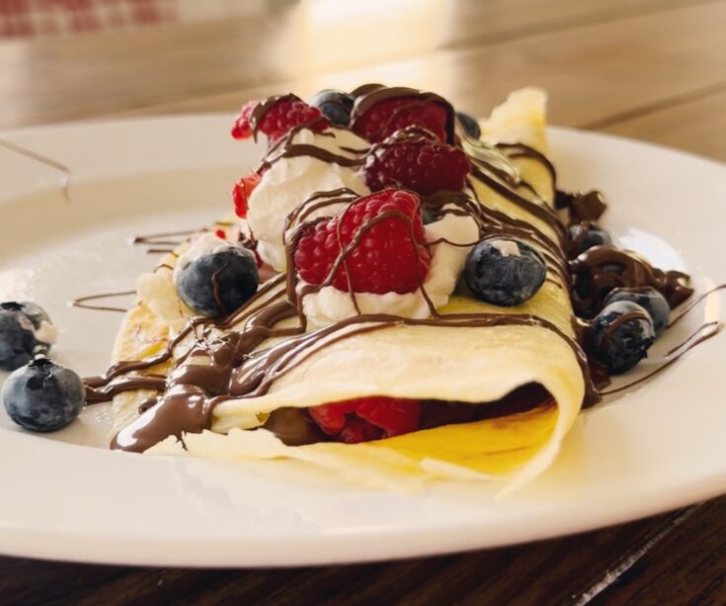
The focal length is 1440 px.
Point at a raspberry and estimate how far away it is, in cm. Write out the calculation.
Pixel: (373, 249)
Endpoints: (294, 261), (423, 234)
Size in the image = sqrt((423 - 294)^2 + (261 - 234)^2) = 132 px
Actual size: about 2.4 cm
Depth = focal length * actual size / size in the image = 1440 * 2.4 / 132 = 26.2 cm
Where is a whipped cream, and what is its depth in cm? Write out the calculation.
Pixel: (407, 302)
Endpoints: (314, 323), (478, 236)
Size in the image = sqrt((478 - 314)^2 + (323 - 236)^2) = 186 px
Actual size: about 3.5 cm
Depth = focal length * actual size / size in the image = 1440 * 3.5 / 186 = 27.1 cm
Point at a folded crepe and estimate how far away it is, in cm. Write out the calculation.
Pixel: (398, 350)
Endpoints: (114, 429), (568, 299)
Size in the image = sqrt((568 - 114)^2 + (429 - 299)^2) = 472 px
Actual size: about 8.3 cm
Depth = focal length * actual size / size in the image = 1440 * 8.3 / 472 = 25.3 cm
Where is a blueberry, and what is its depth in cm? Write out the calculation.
Pixel: (218, 281)
Endpoints: (180, 297), (256, 266)
Size in the image = sqrt((256 - 180)^2 + (297 - 266)^2) = 82 px
Actual size: about 1.7 cm
Depth = focal length * actual size / size in the image = 1440 * 1.7 / 82 = 29.9 cm
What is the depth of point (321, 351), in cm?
25.9
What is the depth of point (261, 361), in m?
0.267
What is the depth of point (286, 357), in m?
0.263
